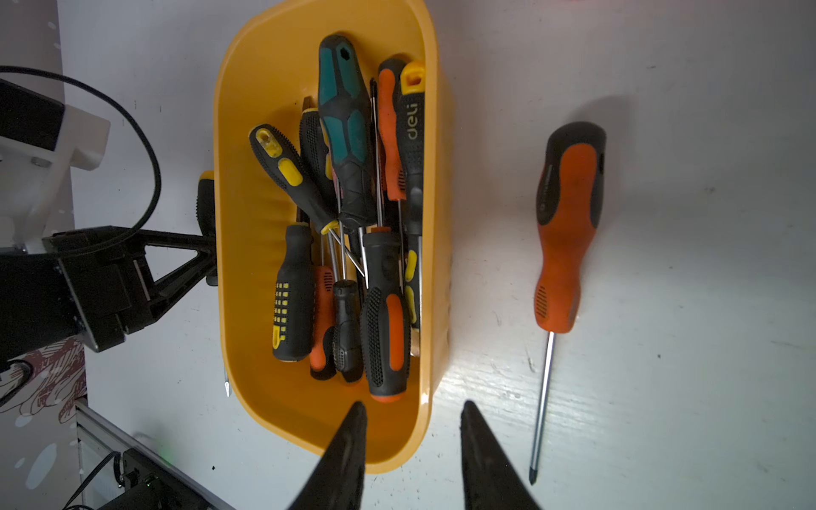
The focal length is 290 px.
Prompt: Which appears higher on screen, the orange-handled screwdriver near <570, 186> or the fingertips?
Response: the orange-handled screwdriver near <570, 186>

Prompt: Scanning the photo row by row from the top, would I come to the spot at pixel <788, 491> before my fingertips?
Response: no

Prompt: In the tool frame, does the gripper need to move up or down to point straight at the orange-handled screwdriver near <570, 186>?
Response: up

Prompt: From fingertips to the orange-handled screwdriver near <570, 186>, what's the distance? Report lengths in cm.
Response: 11.9 cm

